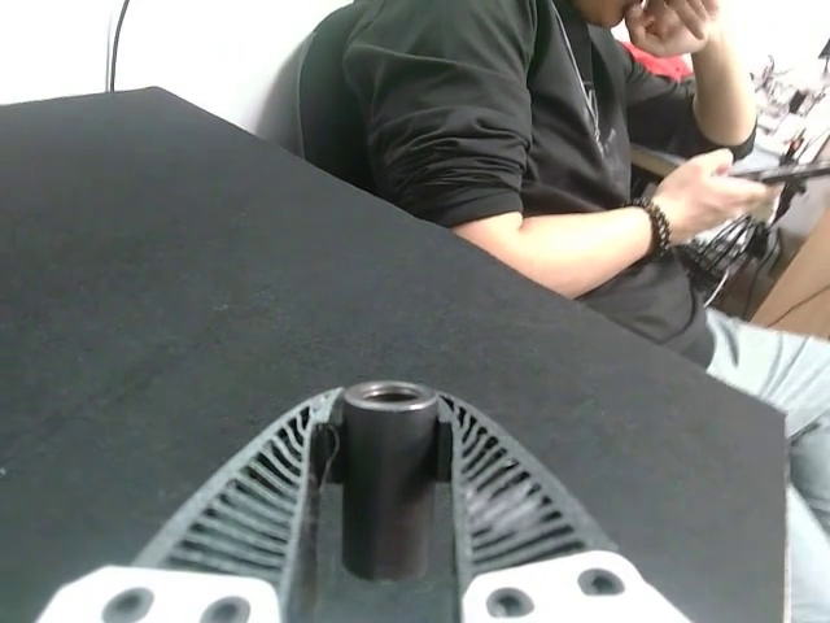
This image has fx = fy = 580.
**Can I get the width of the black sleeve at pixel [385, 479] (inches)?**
0.8 inches

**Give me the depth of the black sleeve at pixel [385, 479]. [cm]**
11.8 centimetres

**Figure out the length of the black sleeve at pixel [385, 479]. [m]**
0.042 metres

